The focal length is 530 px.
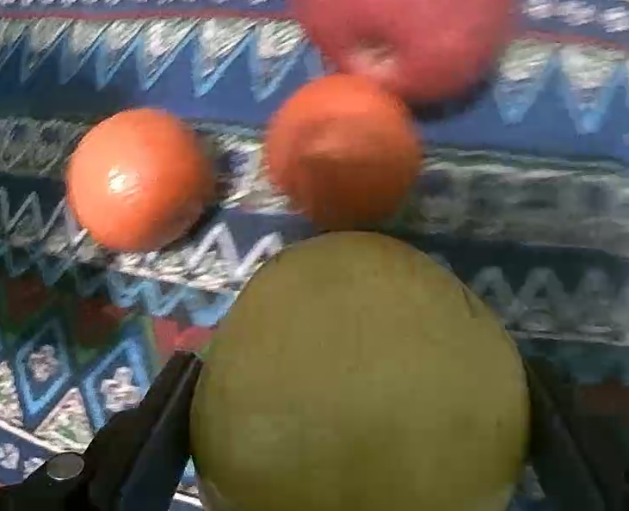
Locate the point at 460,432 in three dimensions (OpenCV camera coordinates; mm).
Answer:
(22, 28, 78)

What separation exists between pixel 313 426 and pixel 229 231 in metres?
0.11

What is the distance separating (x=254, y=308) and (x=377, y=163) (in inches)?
2.40

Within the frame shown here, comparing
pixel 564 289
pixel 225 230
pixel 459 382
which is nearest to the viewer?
pixel 459 382

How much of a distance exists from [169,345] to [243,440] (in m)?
0.10

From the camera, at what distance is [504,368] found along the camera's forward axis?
0.289 ft

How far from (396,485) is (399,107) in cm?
10.3

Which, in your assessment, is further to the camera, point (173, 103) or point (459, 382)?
point (173, 103)

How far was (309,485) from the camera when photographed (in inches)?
3.05

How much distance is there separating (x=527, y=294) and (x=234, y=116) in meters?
0.12

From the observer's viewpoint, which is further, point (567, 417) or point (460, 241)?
point (460, 241)

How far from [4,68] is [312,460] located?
0.23 meters

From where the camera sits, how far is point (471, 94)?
17.4 cm

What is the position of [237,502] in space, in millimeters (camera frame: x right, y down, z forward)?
(-14, 43, 85)

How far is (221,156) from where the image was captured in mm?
189

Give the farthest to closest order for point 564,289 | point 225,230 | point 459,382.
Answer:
point 225,230
point 564,289
point 459,382

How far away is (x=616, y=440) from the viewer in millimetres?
76

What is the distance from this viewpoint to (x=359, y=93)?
14.1cm

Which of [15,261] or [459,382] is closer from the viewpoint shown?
[459,382]

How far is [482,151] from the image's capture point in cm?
17.0

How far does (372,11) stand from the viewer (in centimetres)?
13.0

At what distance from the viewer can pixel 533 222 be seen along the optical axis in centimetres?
16.1

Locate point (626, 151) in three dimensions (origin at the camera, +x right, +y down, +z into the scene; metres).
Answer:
(0.107, -0.035, 0.157)
